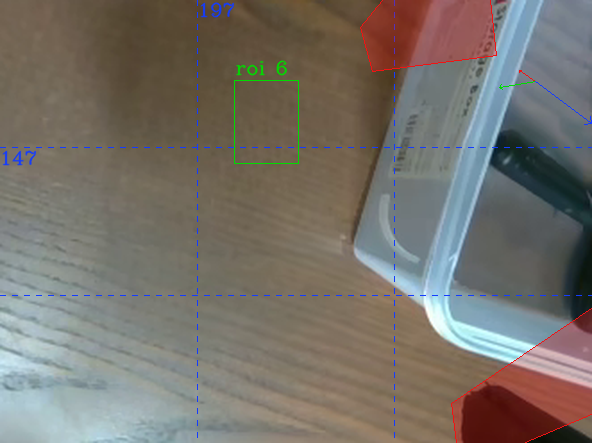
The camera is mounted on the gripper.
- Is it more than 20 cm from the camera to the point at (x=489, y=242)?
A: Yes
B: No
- A
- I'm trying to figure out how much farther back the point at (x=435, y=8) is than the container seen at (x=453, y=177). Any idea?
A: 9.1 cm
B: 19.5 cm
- A
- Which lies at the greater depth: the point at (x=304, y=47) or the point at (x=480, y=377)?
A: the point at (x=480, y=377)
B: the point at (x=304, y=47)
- A
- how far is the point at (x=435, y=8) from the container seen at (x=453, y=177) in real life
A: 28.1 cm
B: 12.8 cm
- B
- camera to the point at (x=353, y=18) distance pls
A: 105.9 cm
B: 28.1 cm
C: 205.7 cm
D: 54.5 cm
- B
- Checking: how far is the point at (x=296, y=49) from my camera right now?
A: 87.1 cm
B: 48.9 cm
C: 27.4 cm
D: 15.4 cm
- C
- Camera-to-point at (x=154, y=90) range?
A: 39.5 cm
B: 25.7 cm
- B
